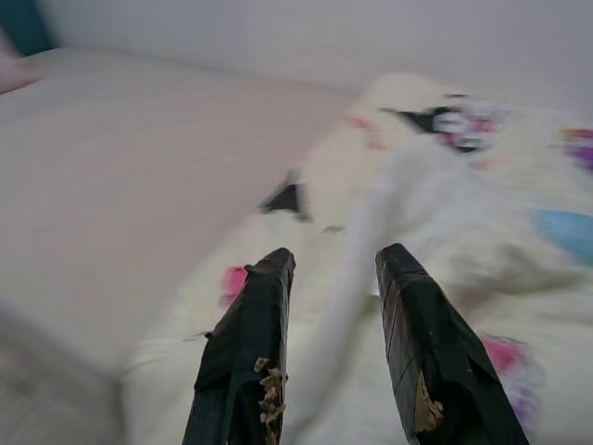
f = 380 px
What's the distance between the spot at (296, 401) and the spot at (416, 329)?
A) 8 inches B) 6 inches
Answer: A) 8 inches
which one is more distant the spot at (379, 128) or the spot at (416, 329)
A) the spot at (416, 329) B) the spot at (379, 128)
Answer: B) the spot at (379, 128)
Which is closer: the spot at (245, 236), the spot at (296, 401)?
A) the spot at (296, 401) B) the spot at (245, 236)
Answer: A) the spot at (296, 401)
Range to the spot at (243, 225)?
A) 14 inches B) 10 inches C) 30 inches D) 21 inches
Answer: D) 21 inches
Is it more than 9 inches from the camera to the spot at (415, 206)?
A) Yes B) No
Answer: A) Yes
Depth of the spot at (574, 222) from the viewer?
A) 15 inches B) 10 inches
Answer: A) 15 inches
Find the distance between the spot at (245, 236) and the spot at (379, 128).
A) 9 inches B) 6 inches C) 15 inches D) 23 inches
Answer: C) 15 inches
